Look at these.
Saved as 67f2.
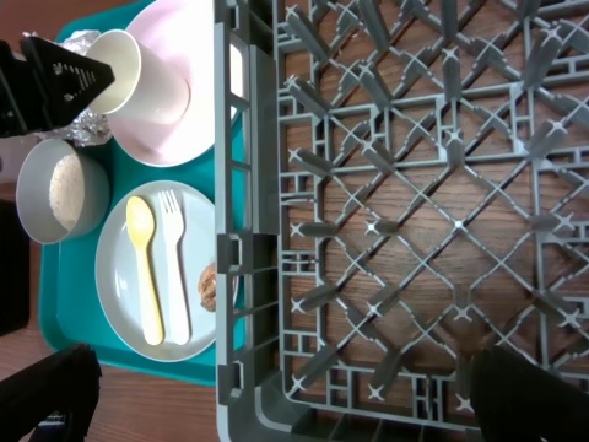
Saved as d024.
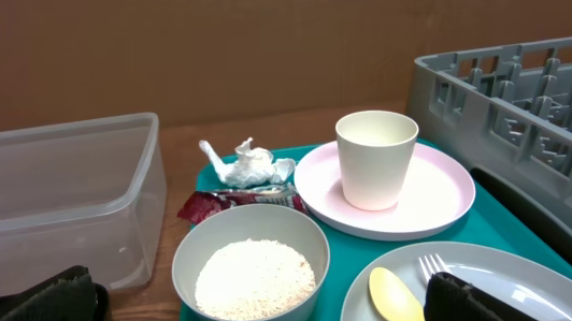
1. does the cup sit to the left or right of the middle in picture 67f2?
left
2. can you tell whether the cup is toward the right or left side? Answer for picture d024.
right
